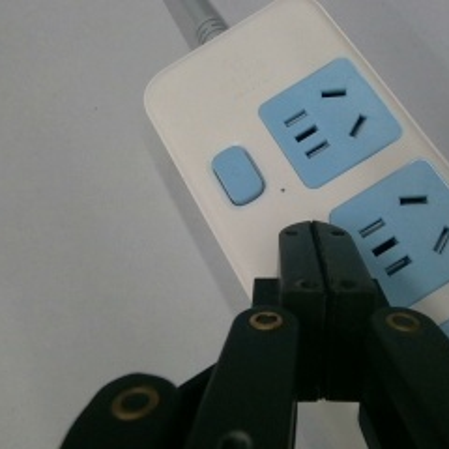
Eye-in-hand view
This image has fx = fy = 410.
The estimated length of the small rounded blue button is 0.7 in.
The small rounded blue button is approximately 0.5 in in width.
